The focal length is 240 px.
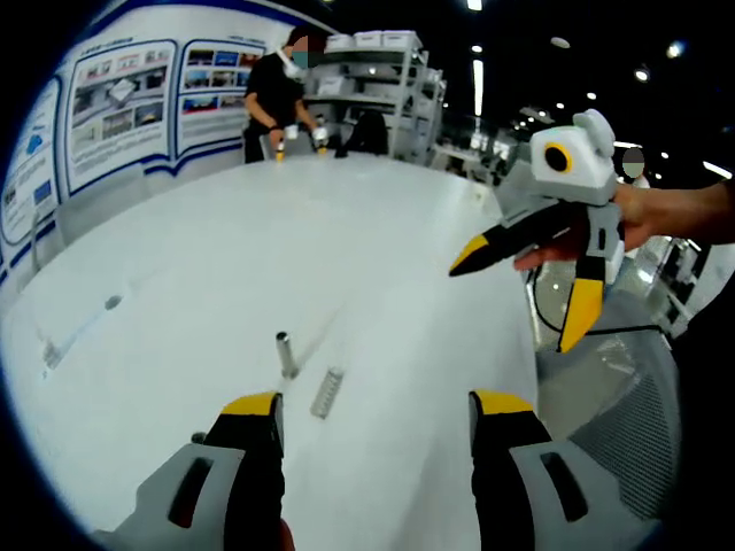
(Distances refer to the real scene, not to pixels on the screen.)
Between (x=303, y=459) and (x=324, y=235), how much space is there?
385 millimetres

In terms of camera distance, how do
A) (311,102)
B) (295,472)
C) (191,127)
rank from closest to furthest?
(295,472) < (191,127) < (311,102)

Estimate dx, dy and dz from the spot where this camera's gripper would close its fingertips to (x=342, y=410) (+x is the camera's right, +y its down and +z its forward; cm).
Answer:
(-3.0, 5.9, 8.2)

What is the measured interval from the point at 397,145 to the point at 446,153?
10.297ft

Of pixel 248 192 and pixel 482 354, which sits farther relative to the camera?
pixel 248 192

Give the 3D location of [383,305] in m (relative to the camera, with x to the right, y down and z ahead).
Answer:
(0.014, 0.033, 0.323)

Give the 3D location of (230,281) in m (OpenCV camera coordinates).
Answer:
(-0.207, 0.001, 0.313)

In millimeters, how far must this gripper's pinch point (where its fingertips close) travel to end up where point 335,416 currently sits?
105

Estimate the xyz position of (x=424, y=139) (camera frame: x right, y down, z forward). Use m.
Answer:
(0.694, -1.886, 2.806)

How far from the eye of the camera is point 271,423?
7.5cm

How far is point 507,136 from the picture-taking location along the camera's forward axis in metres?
4.45

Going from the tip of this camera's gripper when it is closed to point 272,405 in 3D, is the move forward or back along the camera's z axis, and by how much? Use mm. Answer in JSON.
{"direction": "back", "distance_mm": 29}

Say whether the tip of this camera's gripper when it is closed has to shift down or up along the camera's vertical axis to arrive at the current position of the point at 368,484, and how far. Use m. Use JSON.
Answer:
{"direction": "down", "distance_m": 0.103}

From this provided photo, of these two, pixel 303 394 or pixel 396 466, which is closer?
pixel 396 466

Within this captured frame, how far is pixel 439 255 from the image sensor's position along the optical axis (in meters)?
0.46

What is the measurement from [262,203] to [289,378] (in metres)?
0.50

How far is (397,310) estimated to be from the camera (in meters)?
0.32

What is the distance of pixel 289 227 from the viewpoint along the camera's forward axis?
471 mm

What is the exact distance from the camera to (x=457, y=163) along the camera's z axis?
4866 mm

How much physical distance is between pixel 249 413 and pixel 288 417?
5.05 inches

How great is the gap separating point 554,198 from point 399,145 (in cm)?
248.2

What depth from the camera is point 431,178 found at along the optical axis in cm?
113.0

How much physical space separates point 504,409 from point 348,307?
247 millimetres

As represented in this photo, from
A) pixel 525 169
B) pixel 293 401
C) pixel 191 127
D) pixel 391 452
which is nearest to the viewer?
pixel 391 452

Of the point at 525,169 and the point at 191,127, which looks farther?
the point at 191,127

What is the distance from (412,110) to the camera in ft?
7.84

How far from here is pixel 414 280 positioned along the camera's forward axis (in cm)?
37.9
